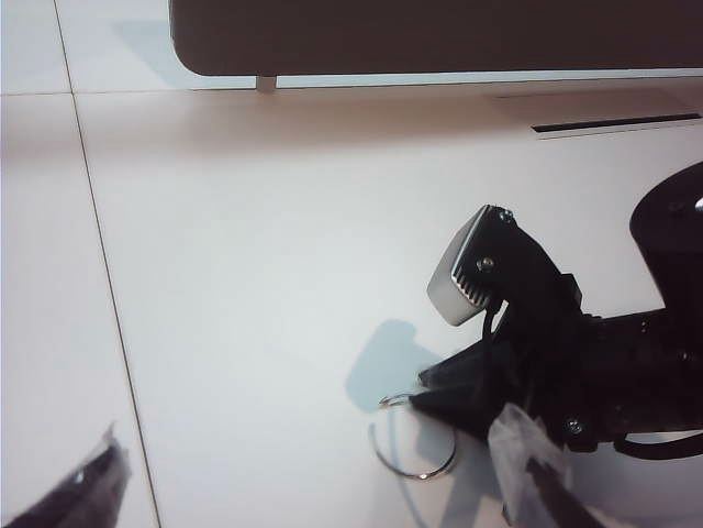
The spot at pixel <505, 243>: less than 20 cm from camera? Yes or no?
no

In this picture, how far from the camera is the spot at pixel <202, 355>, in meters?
0.320

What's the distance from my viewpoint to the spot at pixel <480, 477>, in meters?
0.298

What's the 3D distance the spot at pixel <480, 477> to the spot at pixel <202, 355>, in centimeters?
18.7

